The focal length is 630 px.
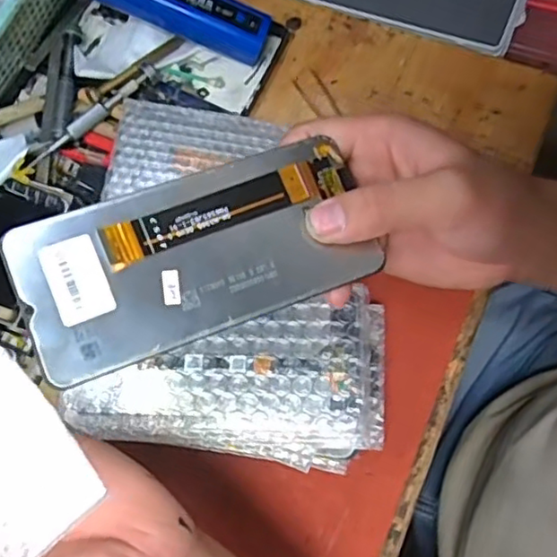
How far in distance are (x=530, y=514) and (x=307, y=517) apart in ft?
0.447

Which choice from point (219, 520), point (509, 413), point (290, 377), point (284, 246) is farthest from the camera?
point (509, 413)

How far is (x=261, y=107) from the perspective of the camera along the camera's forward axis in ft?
1.580

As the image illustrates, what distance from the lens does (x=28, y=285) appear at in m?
0.259

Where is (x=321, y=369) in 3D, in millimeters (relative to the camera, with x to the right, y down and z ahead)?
(24, 50, 349)

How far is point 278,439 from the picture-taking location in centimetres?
34.2

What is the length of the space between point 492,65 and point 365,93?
0.317 feet

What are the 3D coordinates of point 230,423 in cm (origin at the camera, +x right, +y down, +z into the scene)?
(-2.6, 7.9, 34.4)

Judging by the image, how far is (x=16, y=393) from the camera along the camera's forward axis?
0.254 meters

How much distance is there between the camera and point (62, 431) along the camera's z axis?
0.822 ft

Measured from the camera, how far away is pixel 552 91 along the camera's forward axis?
0.469m

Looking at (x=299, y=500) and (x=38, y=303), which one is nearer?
(x=38, y=303)

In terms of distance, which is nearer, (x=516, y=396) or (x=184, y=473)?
(x=184, y=473)

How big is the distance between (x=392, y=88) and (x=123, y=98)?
200 millimetres

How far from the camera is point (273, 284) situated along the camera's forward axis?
0.931 ft

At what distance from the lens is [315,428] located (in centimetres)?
34.2

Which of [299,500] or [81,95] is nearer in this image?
[299,500]

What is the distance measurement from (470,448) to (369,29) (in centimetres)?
34.0

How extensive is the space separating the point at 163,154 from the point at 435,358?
0.766 ft

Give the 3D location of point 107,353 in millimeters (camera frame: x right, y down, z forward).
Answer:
(-71, 31, 261)

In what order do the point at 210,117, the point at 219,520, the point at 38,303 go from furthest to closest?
the point at 210,117, the point at 219,520, the point at 38,303

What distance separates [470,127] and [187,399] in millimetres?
286

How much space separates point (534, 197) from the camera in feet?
1.005
